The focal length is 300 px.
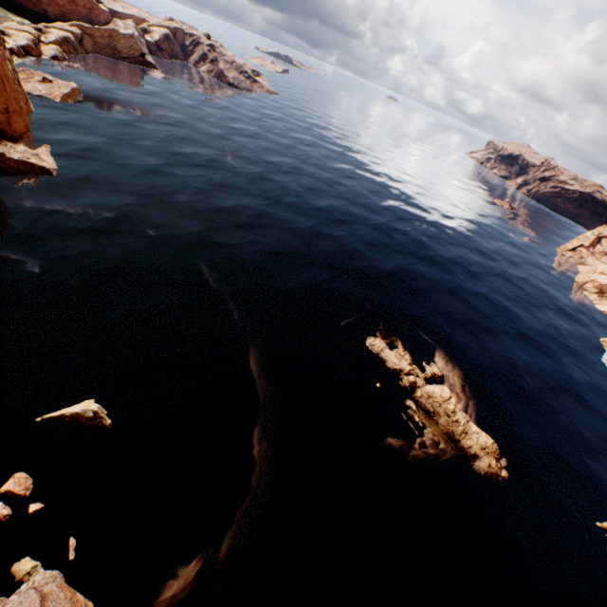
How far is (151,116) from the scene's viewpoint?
66.9 m

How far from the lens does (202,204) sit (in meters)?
46.6

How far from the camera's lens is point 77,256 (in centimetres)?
3145

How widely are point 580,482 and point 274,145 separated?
84.4 metres

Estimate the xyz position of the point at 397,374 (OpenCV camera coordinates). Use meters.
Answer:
(10.41, 7.79, 33.47)

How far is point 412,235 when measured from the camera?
209 ft

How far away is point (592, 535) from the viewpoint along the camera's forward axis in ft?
87.3

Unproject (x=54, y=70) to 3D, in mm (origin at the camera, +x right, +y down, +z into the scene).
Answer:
(-56448, -52792, 68812)

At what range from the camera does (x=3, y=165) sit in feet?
120

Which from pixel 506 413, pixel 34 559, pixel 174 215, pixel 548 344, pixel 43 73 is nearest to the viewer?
pixel 34 559

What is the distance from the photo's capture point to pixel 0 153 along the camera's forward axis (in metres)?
36.2

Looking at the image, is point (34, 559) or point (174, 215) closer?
point (34, 559)

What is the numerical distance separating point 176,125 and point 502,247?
82.9 metres

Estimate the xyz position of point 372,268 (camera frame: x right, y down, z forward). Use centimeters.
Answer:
(1096, -552, 4838)

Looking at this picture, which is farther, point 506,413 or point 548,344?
point 548,344

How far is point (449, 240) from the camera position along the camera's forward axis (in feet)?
224

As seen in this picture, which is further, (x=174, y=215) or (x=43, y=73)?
(x=43, y=73)

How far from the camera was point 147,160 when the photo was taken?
5138 cm

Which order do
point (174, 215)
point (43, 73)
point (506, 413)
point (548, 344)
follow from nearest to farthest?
point (506, 413), point (174, 215), point (548, 344), point (43, 73)

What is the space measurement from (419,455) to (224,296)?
24909mm

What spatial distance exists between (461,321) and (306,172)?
48.8m

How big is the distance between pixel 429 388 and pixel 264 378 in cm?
1713

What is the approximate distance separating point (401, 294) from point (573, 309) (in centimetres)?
4315
